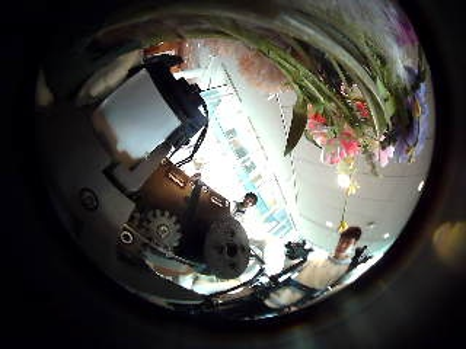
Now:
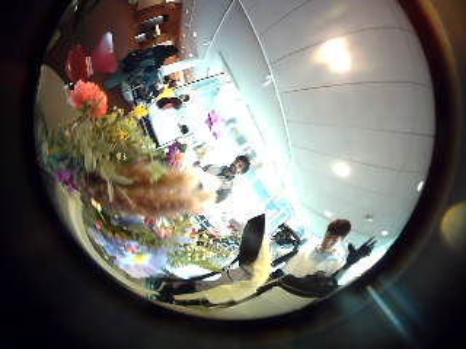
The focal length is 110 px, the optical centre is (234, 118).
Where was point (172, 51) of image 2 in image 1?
[176, 60]
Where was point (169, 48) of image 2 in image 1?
[174, 58]
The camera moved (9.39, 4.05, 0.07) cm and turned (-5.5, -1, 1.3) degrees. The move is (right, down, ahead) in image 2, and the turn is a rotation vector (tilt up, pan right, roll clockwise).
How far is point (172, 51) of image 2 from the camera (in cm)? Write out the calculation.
In image 1: (176, 60)
Lens distortion: too large to triangulate
Depth ≈ 179.8 cm
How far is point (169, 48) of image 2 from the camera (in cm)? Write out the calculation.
In image 1: (174, 58)
Lens distortion: too large to triangulate
Depth ≈ 173.4 cm
